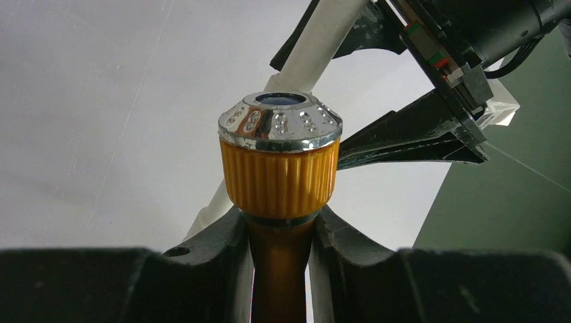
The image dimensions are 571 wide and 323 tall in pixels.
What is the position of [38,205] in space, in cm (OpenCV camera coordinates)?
(-39.9, 7.0, 46.7)

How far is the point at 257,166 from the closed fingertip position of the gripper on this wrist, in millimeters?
68

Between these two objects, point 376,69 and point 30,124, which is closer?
point 30,124

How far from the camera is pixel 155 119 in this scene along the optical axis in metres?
0.495

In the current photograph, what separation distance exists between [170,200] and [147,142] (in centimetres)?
11.2

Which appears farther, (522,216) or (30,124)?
(522,216)

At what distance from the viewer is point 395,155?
185mm

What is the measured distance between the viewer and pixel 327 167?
0.093 meters

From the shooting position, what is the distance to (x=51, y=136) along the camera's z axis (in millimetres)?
454

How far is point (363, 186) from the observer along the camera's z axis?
65.0cm

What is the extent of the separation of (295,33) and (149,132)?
380 mm

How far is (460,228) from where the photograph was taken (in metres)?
1.327

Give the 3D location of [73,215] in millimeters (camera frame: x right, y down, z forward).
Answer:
(-355, 90, 487)

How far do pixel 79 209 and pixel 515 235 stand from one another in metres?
1.783

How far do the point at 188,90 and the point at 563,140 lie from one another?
5.454 feet

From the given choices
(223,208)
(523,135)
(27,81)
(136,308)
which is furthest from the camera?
(523,135)

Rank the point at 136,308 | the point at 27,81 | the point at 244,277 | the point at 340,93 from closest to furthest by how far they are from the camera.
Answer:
the point at 136,308, the point at 244,277, the point at 27,81, the point at 340,93

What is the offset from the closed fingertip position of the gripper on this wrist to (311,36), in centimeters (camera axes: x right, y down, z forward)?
(1.9, -9.5, 3.1)

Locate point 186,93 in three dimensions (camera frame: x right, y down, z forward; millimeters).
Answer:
(-169, -120, 501)

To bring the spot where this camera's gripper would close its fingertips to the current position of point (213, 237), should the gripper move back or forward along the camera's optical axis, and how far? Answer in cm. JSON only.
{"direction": "back", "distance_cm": 6.4}

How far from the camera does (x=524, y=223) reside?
1.419 m

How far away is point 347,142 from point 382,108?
50.7 cm

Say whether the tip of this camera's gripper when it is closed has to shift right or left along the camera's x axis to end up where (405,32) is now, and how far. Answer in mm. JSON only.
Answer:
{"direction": "right", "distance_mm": 65}

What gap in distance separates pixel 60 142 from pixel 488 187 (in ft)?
5.058

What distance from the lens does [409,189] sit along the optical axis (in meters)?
0.694

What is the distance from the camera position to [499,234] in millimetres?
1398

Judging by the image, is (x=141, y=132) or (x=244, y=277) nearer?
(x=244, y=277)
